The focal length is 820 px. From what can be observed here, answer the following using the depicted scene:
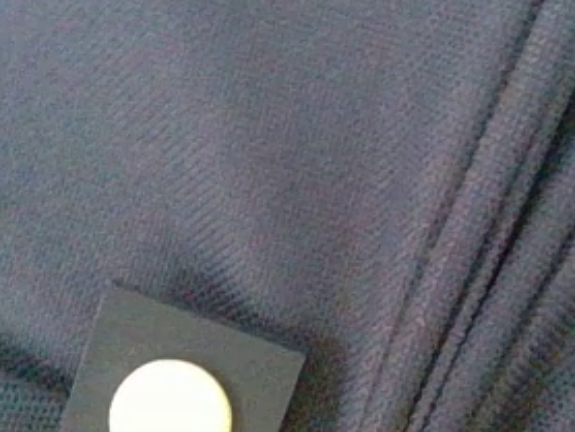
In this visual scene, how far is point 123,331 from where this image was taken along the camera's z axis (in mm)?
95

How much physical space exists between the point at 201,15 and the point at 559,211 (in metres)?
0.05

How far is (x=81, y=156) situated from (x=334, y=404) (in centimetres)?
4.8

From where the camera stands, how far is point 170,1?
111 millimetres

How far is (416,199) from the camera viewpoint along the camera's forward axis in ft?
0.31

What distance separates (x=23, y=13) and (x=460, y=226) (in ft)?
0.23

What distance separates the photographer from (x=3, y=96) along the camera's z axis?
11.8 centimetres

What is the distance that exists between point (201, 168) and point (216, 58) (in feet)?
0.05

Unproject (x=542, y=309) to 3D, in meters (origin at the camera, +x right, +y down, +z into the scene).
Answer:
(0.028, 0.010, 0.086)

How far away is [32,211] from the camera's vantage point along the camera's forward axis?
11.5 centimetres

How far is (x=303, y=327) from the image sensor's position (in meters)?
0.10

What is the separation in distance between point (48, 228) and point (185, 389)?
0.03 meters

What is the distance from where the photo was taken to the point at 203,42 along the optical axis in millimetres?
109

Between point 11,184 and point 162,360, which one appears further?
point 11,184

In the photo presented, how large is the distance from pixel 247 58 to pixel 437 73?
0.082ft

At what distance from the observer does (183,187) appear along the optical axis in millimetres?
108

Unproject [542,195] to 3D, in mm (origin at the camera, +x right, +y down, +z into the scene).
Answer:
(28, -2, 87)

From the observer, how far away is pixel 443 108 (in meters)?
0.10

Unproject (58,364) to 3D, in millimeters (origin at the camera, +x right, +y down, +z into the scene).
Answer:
(-30, 20, 110)

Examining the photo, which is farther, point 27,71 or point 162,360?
point 27,71
